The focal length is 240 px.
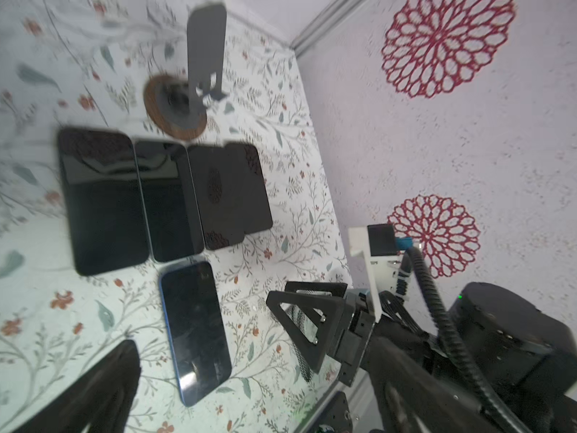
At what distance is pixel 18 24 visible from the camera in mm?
212

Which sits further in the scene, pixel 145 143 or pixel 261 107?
pixel 261 107

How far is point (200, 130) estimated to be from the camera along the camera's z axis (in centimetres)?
35.4

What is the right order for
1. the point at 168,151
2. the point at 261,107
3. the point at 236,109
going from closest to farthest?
the point at 168,151, the point at 236,109, the point at 261,107

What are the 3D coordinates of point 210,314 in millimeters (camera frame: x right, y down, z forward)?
(-103, 119, 305)

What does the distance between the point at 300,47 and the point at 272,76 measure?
0.617 feet

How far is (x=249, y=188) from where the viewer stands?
404 mm

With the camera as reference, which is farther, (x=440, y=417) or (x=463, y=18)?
(x=463, y=18)

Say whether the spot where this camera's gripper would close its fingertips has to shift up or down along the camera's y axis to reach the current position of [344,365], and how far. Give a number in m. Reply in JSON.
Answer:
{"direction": "down", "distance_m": 0.077}

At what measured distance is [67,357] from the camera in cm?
19.7

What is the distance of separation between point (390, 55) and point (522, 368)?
1.888ft

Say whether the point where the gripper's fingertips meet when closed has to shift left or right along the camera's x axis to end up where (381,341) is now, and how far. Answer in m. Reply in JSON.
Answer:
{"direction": "right", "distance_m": 0.047}

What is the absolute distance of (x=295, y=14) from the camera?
23.01 inches

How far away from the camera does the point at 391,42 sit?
56.3 centimetres

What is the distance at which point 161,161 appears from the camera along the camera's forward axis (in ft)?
0.965

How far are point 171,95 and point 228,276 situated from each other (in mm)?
255

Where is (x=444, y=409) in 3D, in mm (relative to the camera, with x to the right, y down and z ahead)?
(41, 48, 71)

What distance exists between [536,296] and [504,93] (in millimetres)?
337

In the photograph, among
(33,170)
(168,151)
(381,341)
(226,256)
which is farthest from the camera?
(226,256)

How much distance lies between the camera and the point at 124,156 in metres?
0.262

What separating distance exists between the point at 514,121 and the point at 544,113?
32 mm

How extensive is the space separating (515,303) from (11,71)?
1.605 ft

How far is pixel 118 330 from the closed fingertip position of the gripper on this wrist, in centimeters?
22.2

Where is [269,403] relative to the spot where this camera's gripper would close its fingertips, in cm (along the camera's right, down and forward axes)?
(-1.6, 20.8, 26.6)

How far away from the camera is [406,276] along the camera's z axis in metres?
0.267

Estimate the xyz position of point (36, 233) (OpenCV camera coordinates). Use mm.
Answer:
(-233, 15, 196)

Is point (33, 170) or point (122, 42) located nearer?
point (33, 170)
